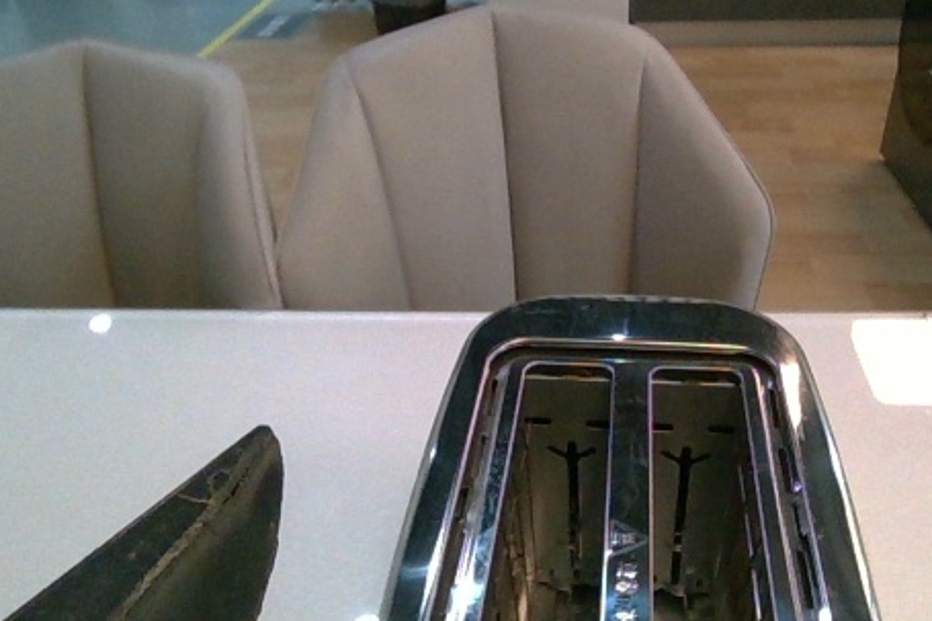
Given the gripper's current pointing direction, how far ahead of the fingertips is the toaster seen at x=633, y=535? Roughly is fine.
Answer:
11 cm
Horizontal and vertical move so the jaws point at the toaster seen at x=633, y=535? Roughly is fine.
Answer:
2 cm to the right; 14 cm down
